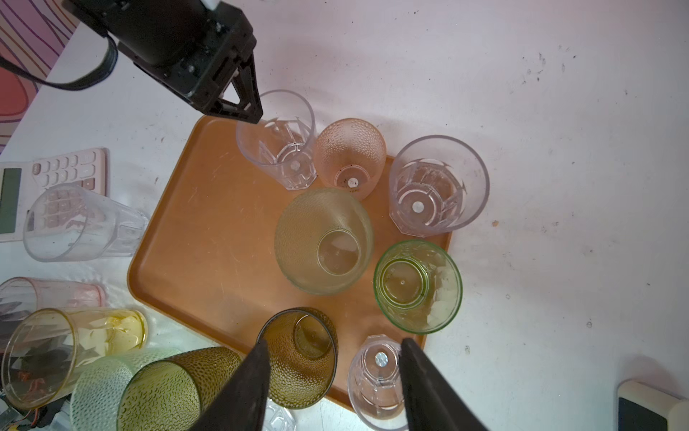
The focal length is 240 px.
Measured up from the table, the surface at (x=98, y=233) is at 7 cm.
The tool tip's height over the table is 20 cm.
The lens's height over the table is 30 cm.
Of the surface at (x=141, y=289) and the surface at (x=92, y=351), the surface at (x=141, y=289) is lower.
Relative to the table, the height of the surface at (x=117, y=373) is 8 cm.
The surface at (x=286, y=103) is 8 cm above the table.
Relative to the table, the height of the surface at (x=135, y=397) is 9 cm.
